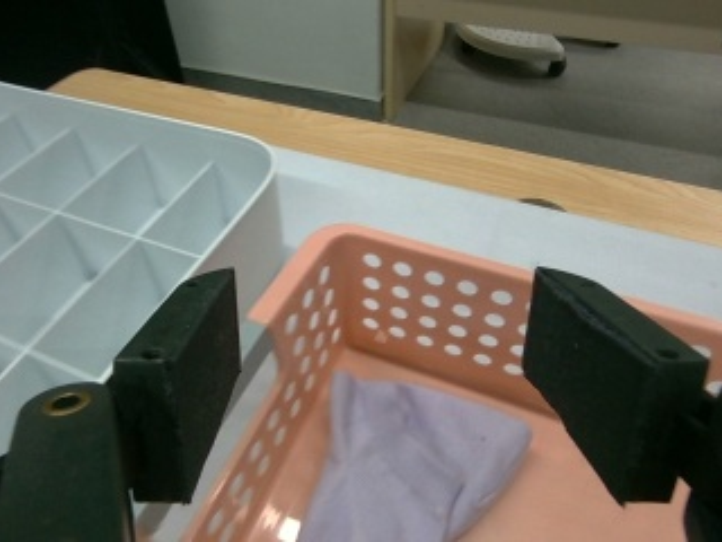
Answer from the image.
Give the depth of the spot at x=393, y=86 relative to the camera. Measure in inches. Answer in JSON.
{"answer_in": 58.6}
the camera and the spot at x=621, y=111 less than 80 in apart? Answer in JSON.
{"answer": true}
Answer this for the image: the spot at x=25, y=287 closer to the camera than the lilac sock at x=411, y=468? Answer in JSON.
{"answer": false}
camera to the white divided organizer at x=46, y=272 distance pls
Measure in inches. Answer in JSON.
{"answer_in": 11.1}
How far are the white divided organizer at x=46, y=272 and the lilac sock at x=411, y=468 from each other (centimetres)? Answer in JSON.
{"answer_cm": 23.6}
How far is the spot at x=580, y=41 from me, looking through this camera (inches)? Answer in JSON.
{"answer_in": 73.3}
